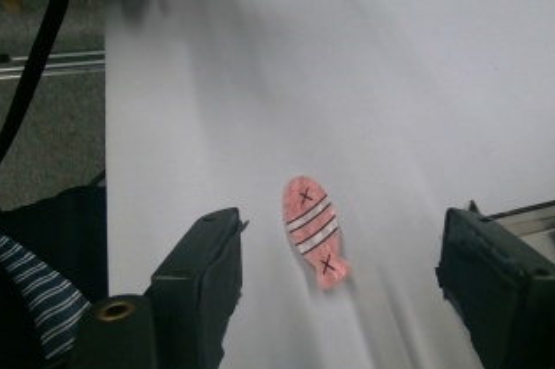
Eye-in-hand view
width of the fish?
Looks like 2.2cm.
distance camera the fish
It's 16.8cm away.
